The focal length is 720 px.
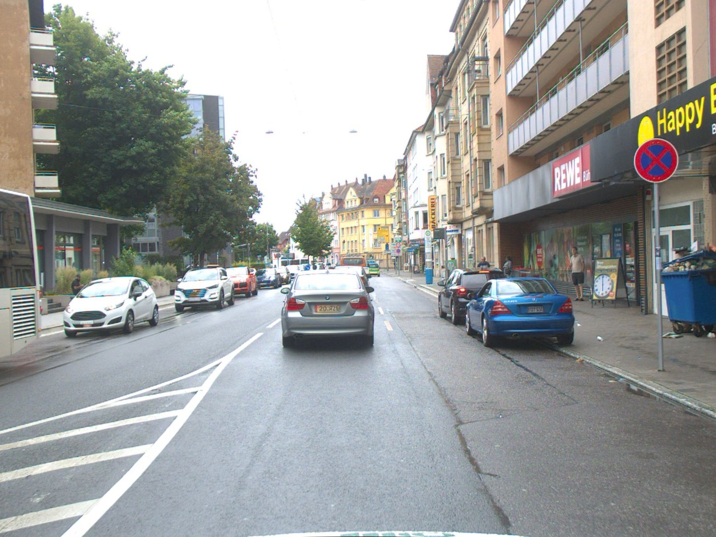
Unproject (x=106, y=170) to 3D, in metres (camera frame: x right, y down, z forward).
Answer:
(-18.00, -6.66, 51.71)

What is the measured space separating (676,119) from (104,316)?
1434 cm

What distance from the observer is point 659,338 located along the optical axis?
13527mm

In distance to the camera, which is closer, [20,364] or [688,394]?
[688,394]

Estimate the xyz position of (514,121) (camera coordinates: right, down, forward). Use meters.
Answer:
(7.30, -6.56, 33.70)

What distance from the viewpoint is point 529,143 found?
99.8 feet

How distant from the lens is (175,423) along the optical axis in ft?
23.7

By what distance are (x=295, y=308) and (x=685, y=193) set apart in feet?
32.5

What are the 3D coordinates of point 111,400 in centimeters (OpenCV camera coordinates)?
(-301, 153, 884)

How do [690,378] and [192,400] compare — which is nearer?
[192,400]

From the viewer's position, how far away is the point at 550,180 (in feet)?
78.1

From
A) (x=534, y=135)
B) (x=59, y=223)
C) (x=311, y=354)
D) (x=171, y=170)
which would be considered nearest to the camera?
(x=311, y=354)

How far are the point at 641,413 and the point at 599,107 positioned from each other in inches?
687

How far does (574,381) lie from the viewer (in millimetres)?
9703

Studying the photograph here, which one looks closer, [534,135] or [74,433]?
[74,433]

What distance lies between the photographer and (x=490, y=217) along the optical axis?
129ft

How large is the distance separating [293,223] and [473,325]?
43.5 meters

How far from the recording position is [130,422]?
289 inches

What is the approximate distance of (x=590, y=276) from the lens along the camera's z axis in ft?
78.5

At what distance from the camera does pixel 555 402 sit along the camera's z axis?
326 inches

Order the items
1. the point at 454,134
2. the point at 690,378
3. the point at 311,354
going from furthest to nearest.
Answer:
the point at 454,134 → the point at 311,354 → the point at 690,378

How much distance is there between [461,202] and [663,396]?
1648 inches

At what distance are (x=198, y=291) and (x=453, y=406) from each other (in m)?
21.7
